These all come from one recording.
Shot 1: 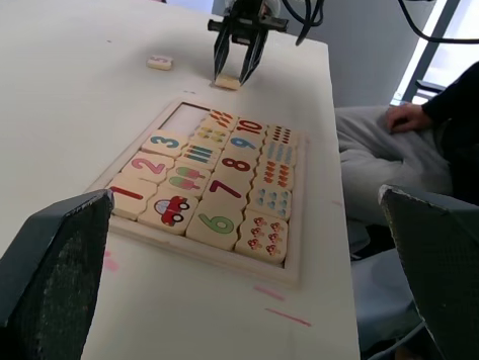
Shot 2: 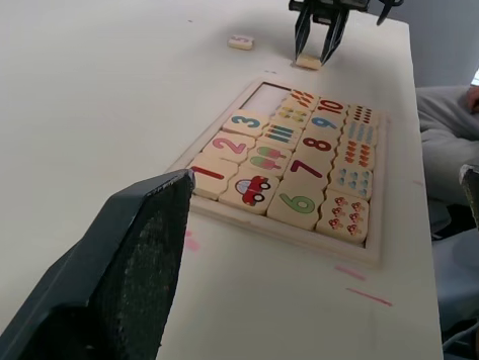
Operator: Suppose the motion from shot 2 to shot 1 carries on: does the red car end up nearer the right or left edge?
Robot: left
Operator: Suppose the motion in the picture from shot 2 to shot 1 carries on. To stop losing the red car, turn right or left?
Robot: left
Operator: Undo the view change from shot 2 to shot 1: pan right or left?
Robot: left
